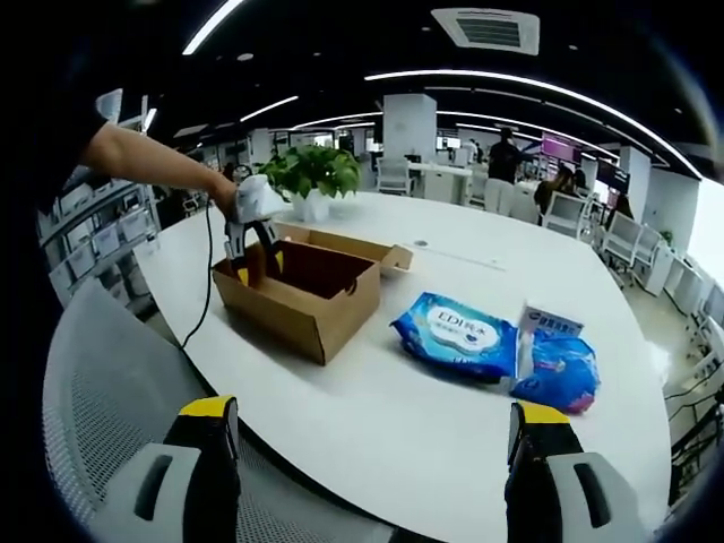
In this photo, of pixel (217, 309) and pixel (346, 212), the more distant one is pixel (346, 212).
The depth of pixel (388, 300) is 17 in.
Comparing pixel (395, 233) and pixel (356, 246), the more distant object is pixel (395, 233).
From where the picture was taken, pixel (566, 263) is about 23 in away.
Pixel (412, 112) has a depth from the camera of 171 in.
